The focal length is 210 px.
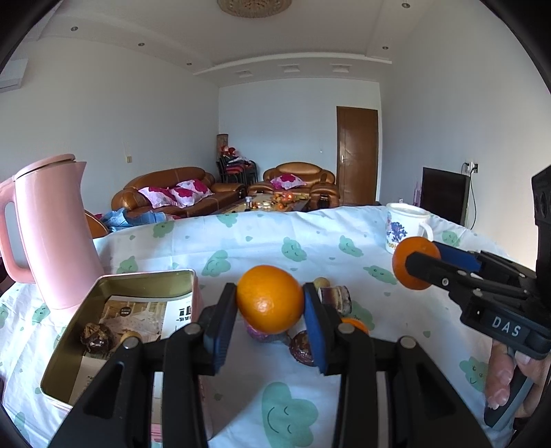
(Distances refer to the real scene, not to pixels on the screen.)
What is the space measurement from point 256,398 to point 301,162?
4.18m

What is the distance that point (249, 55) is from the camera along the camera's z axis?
267.6 cm

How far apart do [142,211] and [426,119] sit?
3620 millimetres

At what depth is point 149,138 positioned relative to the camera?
99.11 inches

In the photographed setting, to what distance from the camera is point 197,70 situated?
2960 mm

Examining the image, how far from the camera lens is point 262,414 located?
0.12 metres

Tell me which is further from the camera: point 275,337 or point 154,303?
point 154,303

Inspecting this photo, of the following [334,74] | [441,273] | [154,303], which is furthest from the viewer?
[334,74]

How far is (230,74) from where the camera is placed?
3.30 m

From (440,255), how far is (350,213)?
0.33 meters

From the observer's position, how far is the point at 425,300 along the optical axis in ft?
0.77

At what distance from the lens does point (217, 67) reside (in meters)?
2.92

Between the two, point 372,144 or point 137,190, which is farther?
point 372,144

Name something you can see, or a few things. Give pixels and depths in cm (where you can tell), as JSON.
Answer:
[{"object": "dark passion fruit", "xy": [97, 340]}, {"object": "small jar", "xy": [336, 298], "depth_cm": 22.4}, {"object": "open tin box", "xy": [102, 285], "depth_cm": 21.8}, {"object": "pink kettle", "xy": [51, 233]}, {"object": "small yellow fruit", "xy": [130, 336]}]

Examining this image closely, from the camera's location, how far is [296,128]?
389.5 cm

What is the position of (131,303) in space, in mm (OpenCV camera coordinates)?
(-192, 94, 236)

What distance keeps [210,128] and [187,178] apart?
1.64 meters

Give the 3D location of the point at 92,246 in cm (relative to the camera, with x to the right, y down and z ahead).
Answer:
(-29.2, 1.7, 25.5)
